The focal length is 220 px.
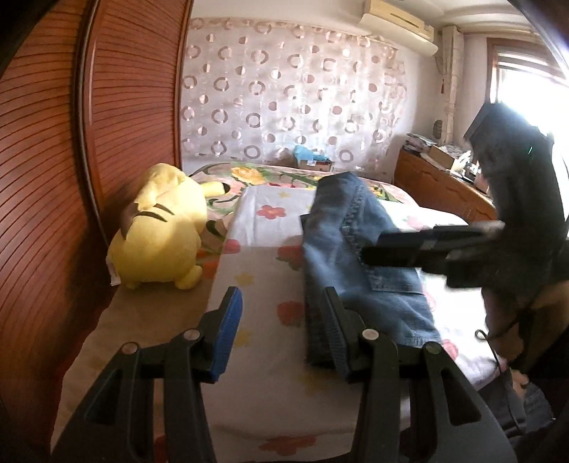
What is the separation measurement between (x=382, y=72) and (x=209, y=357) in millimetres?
2451

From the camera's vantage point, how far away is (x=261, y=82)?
161.1 cm

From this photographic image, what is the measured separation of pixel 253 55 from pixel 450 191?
207.7 centimetres

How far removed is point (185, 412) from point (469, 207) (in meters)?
1.88

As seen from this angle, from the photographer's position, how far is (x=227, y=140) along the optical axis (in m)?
1.90

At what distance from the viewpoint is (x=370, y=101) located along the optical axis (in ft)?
5.69

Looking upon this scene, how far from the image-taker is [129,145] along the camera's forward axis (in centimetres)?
58.0

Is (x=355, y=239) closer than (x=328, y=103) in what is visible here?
Yes

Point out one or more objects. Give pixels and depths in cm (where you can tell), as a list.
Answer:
- yellow plush toy (160, 228): 42.3 cm
- patterned curtain (285, 96): 171.5 cm
- flowered bedsheet (263, 342): 19.6 cm
- blue denim pants (350, 249): 22.5 cm
- wooden wardrobe doors (89, 142)
- wooden dresser (441, 189): 151.0 cm

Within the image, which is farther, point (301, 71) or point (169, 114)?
point (301, 71)

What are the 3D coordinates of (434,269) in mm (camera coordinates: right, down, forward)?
(87, 19, 104)

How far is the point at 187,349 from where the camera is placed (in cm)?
6.5

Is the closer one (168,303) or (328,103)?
(168,303)

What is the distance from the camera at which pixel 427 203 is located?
1702 mm

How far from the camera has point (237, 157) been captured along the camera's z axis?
201.3 centimetres

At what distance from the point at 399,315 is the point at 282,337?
0.12 m

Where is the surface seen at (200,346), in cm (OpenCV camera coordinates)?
(-3.1, 4.1, 7.0)

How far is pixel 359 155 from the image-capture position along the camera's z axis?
80.98 inches
